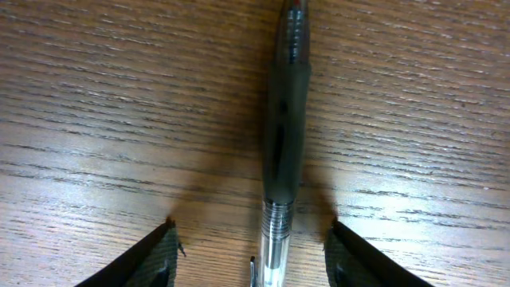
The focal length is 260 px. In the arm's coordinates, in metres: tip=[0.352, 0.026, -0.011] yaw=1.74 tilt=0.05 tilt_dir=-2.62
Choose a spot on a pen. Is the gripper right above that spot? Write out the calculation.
Pen: at (289, 70)
Going straight down, the gripper lands at: (253, 235)
Gap right in the picture ≈ 0.009 m
Gap up in the picture ≈ 0.060 m
Picture right, in the arm's axes = (cos(yaw), sin(yaw)) = (cos(1.74), sin(1.74)) = (-0.168, 0.986)
Picture up, in the arm's axes = (-sin(yaw), cos(yaw)) = (-0.986, -0.168)
Move = gap right * picture right + gap up * picture up = 0.009 * (-0.168, 0.986) + 0.060 * (-0.986, -0.168) = (-0.061, -0.001) m
Target = tip + move = (0.352, 0.026) + (-0.061, -0.001) = (0.291, 0.025) m
Length of the move = sqrt((-0.061)^2 + (-0.001)^2) = 0.061 m
Lined up (within 0.02 m)? 0.061 >= 0.02, so no
